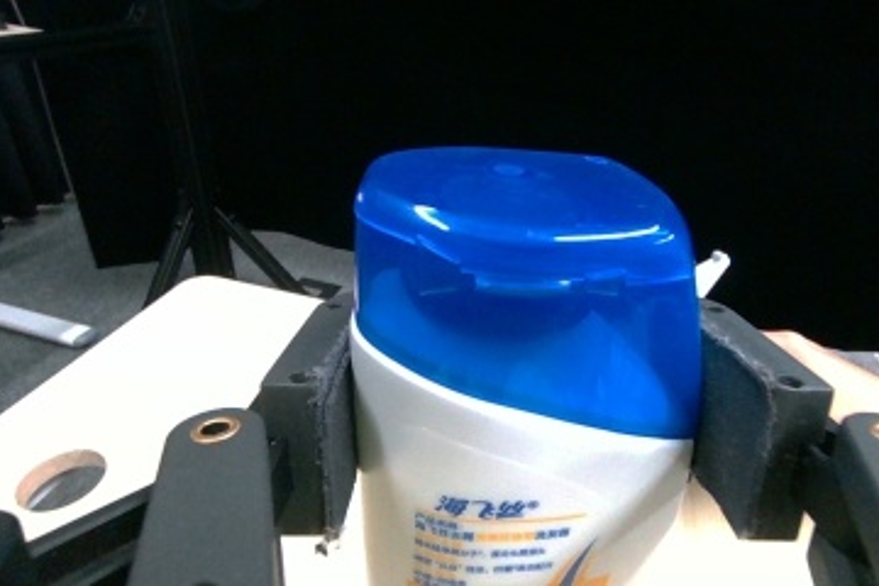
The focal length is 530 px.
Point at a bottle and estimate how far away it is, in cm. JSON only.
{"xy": [526, 335], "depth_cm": 6.9}
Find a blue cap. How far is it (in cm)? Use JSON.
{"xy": [526, 296], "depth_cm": 6.7}
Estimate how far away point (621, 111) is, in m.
1.007
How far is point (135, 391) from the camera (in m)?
0.411
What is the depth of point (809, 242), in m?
1.045
